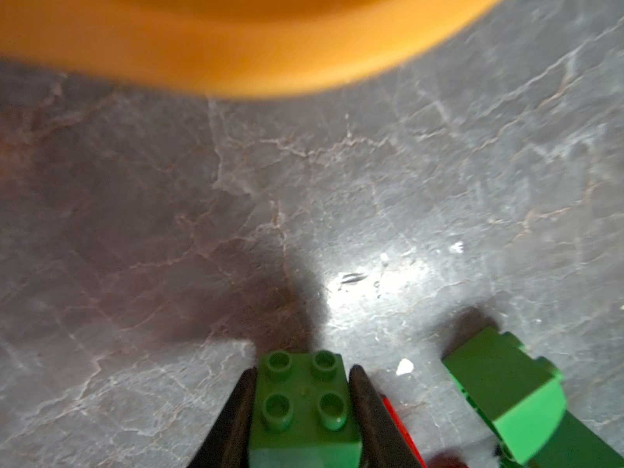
distance camera to the point at (x=248, y=346) ... 111mm.
the sloped green brick at (x=506, y=397) z-depth ... 108mm.
the square green brick at (x=305, y=406) range from camera ... 79mm.
larger camera distance the point at (x=407, y=118) or the point at (x=518, y=212) ... The point at (x=518, y=212).
the point at (x=575, y=424)-the point at (x=369, y=339) closer to camera ... The point at (x=369, y=339).
the point at (x=401, y=376) distance to camera ... 131mm.
range to the point at (x=2, y=434) ... 100mm.
